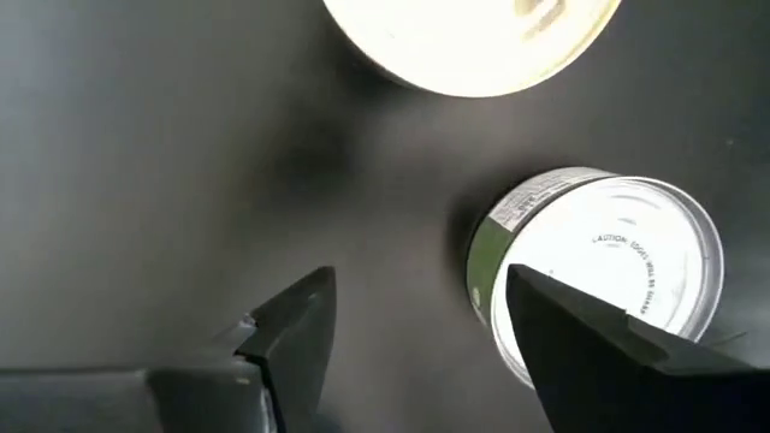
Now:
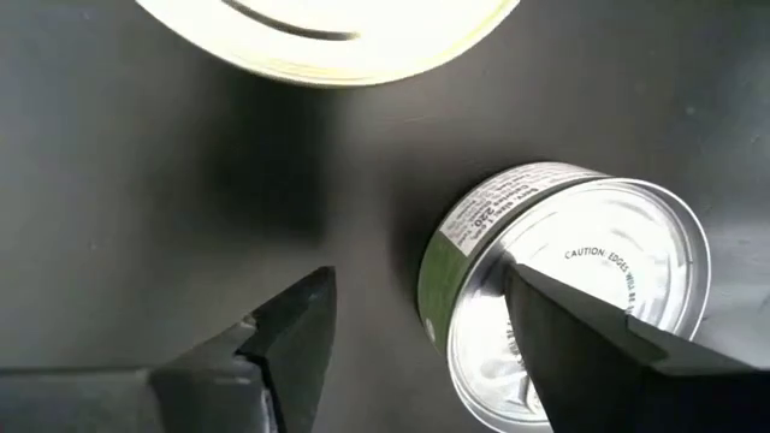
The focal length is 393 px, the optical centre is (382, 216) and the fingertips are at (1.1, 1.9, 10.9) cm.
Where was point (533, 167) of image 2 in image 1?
[570, 169]
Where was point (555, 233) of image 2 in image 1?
[583, 220]
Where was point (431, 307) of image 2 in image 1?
[477, 277]
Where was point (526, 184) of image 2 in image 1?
[562, 180]
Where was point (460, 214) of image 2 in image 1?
[506, 203]
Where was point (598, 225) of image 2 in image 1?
[621, 216]
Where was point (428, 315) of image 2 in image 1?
[474, 284]
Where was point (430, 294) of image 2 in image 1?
[476, 265]
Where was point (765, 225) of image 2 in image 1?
out of view
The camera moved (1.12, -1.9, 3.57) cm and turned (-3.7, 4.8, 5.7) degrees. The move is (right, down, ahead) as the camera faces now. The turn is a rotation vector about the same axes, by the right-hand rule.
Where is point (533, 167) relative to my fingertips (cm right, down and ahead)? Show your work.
Same point in image 1: (570, 169)
Lens distortion: small
Without the rotation = (570, 169) rotated by (3.7, -4.8, -5.7) degrees = (526, 129)
Parallax in y = 129 - 167 = -38 px
Pixels from centre = 129 - 216 = -87 px
Depth = (focal length · move down - pixels from centre · move ahead) / parallax = (393 · (-1.9) - (-87) · 3.57) / (-38) = (-746.7 - (-310.59)) / (-38) = -436.11 / (-38) = 11.5 cm
Right of the camera = (x - centre x) · depth / focal length = (533 - 382) · 11.5 / 393 = 4.4 cm
Down from the camera = (y - centre y) · depth / focal length = (167 - 216) · 11.5 / 393 = -1.4 cm
From the fingertips = (right, down, depth) - fingertips = (4.4, -1.4, 11.5) - (1.1, 1.9, 10.9) = (3.3, -3.3, 0.6) cm
Would the fingertips close on that exact spot? no
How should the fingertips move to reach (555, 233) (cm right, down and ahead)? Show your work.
Same point in image 1: (583, 220)
Lens distortion: small
Without the rotation = (583, 220) rotated by (3.7, -4.8, -5.7) degrees = (542, 177)
Parallax in y = 177 - 233 = -56 px
Pixels from centre = 177 - 216 = -39 px
Depth = (focal length · move down - pixels from centre · move ahead) / parallax = (393 · (-1.9) - (-39) · 3.57) / (-56) = (-746.7 - (-139.23)) / (-56) = -607.47 / (-56) = 10.8 cm
Right of the camera = (x - centre x) · depth / focal length = (555 - 382) · 10.8 / 393 = 4.8 cm
Down from the camera = (y - centre y) · depth / focal length = (233 - 216) · 10.8 / 393 = 0.5 cm
From the fingertips = (right, down, depth) - fingertips = (4.8, 0.5, 10.8) - (1.1, 1.9, 10.9) = (3.7, -1.4, -0.1) cm
Would the fingertips close on that exact spot? maybe
